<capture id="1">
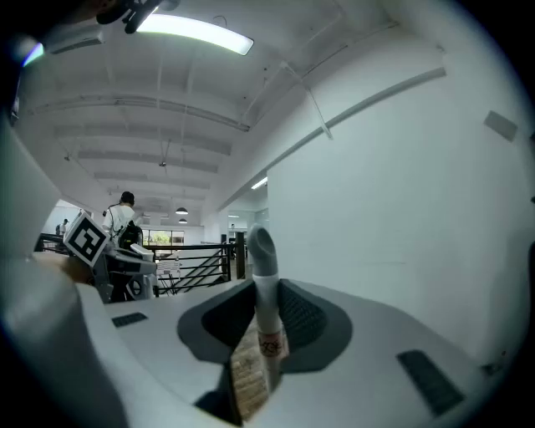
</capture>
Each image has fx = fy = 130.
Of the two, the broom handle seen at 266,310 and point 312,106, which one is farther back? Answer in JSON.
{"answer": "point 312,106"}
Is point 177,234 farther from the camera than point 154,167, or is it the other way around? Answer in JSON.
{"answer": "point 177,234"}
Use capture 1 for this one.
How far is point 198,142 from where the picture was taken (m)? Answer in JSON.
{"answer_m": 2.87}
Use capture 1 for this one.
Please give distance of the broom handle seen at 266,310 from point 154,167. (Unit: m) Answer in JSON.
{"answer_m": 5.38}
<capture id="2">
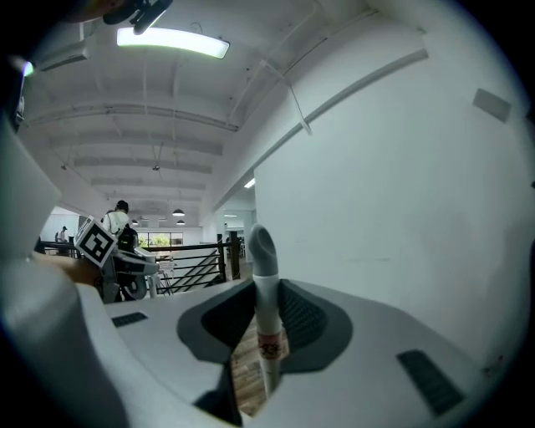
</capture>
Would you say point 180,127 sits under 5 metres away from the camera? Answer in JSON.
{"answer": true}
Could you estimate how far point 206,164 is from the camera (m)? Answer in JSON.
{"answer_m": 4.21}
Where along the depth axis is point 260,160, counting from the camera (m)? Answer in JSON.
{"answer_m": 1.68}
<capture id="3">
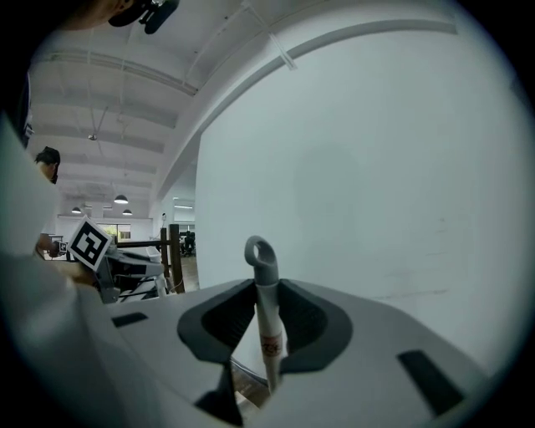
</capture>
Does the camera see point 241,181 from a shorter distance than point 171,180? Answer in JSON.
{"answer": true}
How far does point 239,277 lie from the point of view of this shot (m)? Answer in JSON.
{"answer_m": 0.61}
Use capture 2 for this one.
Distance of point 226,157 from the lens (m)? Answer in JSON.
{"answer_m": 2.99}
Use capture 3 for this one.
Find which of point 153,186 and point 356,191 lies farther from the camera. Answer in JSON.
{"answer": "point 153,186"}
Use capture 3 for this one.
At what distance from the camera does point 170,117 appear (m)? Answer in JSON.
{"answer_m": 2.03}
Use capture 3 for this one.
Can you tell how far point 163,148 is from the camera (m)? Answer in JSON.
{"answer_m": 3.00}
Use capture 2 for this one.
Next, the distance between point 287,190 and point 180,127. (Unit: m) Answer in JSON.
{"answer_m": 3.03}
